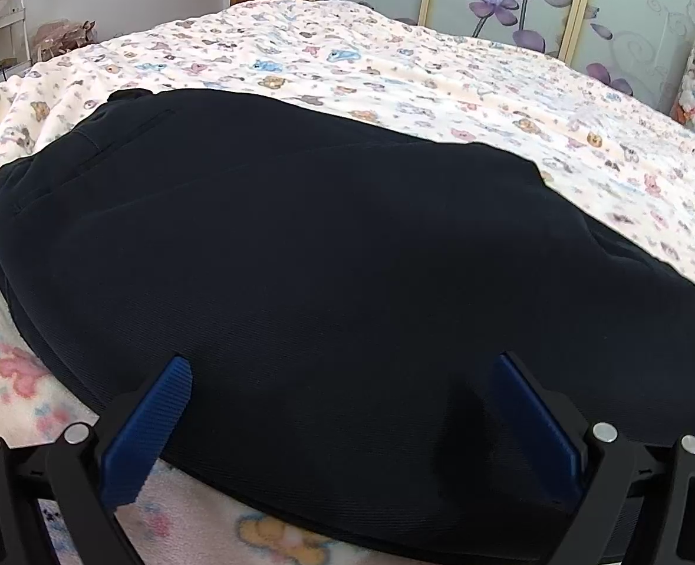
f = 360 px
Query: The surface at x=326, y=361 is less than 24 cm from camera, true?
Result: Yes.
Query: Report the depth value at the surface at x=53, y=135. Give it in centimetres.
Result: Maybe 23.0 cm.
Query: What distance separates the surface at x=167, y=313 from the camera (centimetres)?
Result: It's 11.8 cm away.
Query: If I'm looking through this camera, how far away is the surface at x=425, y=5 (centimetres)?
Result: Roughly 154.2 cm.
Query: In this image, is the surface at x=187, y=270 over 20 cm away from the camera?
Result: No.
